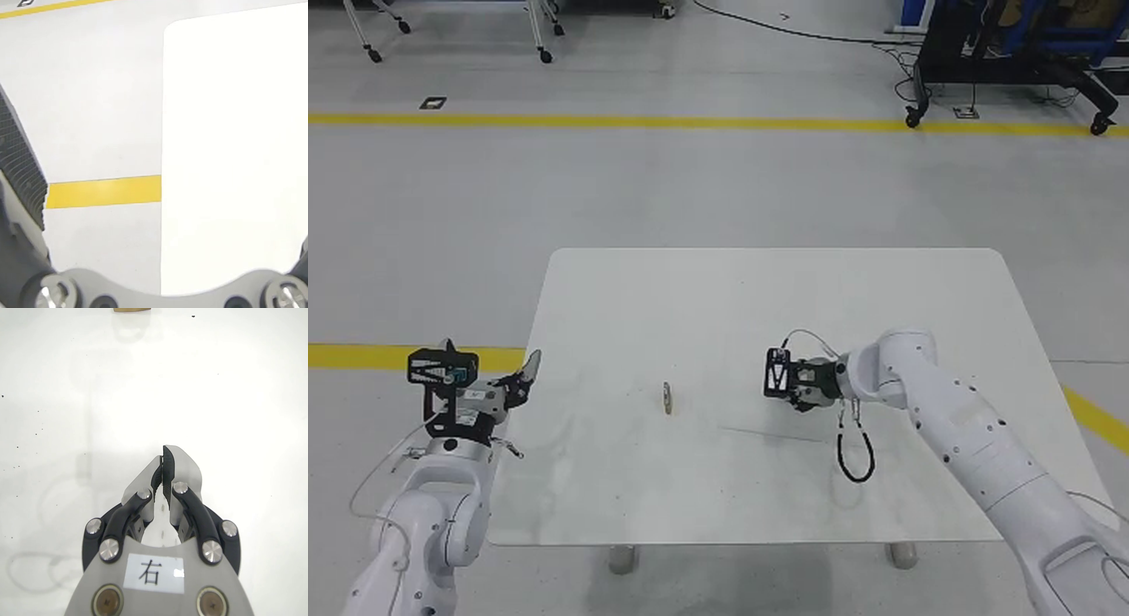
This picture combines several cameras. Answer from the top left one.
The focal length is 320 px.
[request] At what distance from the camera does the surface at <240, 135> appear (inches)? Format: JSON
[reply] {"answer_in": 14}
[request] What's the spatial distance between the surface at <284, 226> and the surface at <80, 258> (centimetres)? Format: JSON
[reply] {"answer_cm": 98}
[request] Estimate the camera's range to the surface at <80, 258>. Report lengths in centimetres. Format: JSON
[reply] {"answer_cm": 116}
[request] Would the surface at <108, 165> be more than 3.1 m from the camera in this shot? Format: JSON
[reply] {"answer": false}
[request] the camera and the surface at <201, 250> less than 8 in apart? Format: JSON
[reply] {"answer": false}
